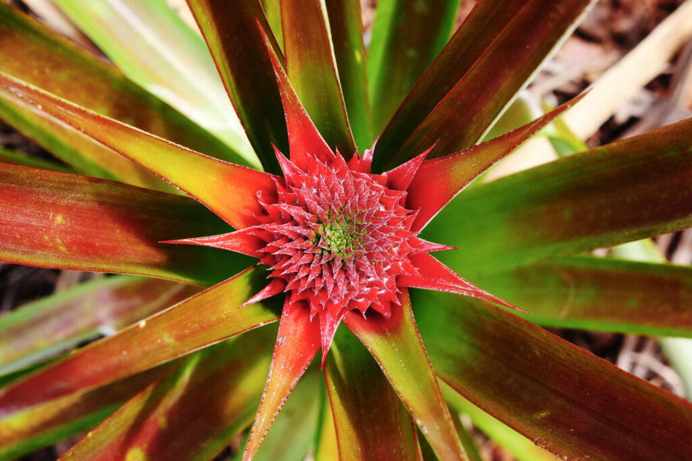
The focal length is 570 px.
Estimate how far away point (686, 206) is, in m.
0.23
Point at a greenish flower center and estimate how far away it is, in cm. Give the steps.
Position in the image: (339, 237)
Endpoints: (315, 235), (362, 239)
Size in pixels = √((362 − 315)² + (239 − 235)²) = 47 px
Physical size ≈ 1.9 cm
Depth = focal length × physical size ÷ size in pixels = 570 × 1.9 ÷ 47 = 23.0 cm
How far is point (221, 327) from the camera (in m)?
0.24
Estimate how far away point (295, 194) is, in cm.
24.1
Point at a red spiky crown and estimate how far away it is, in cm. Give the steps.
Position in the image: (338, 237)
Endpoints: (307, 154), (366, 310)
Size in pixels = √((366 − 307)² + (310 − 154)²) = 167 px
Physical size ≈ 6.9 cm
Depth = focal length × physical size ÷ size in pixels = 570 × 6.9 ÷ 167 = 23.6 cm
